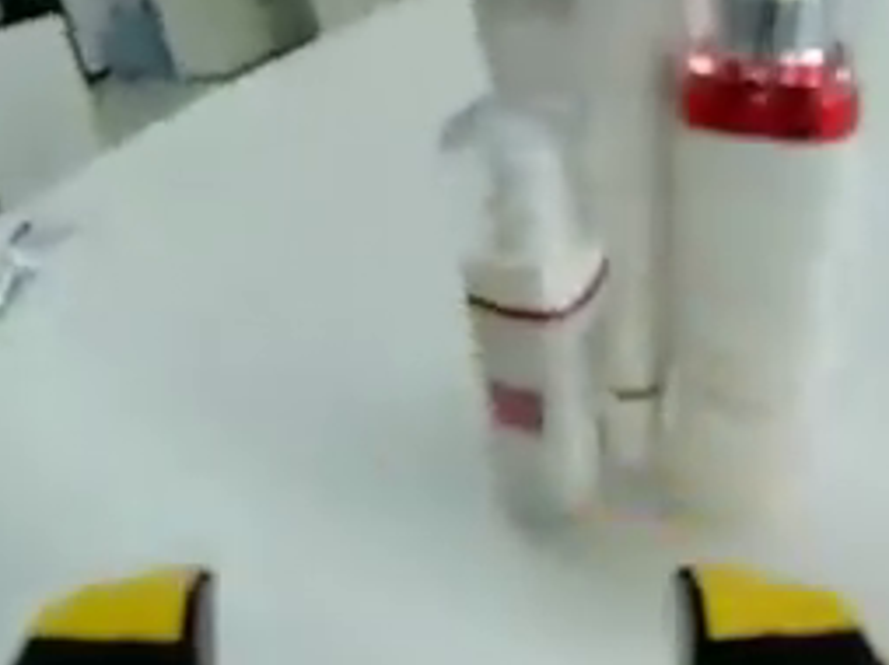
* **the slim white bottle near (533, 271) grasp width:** 2.8 cm
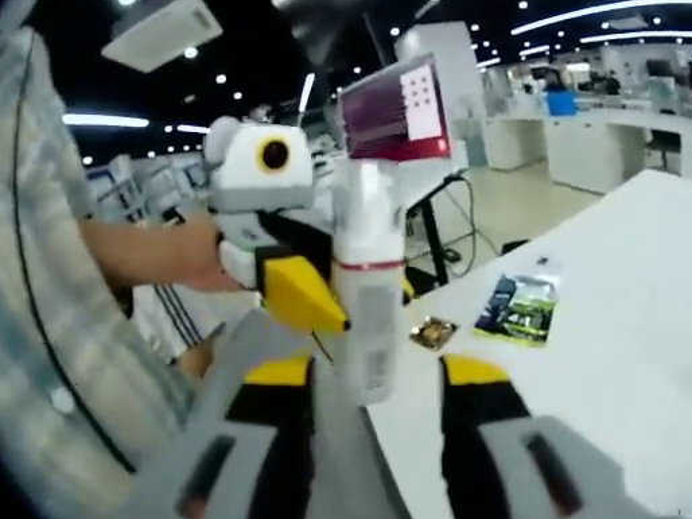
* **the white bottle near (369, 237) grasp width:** 2.8 cm
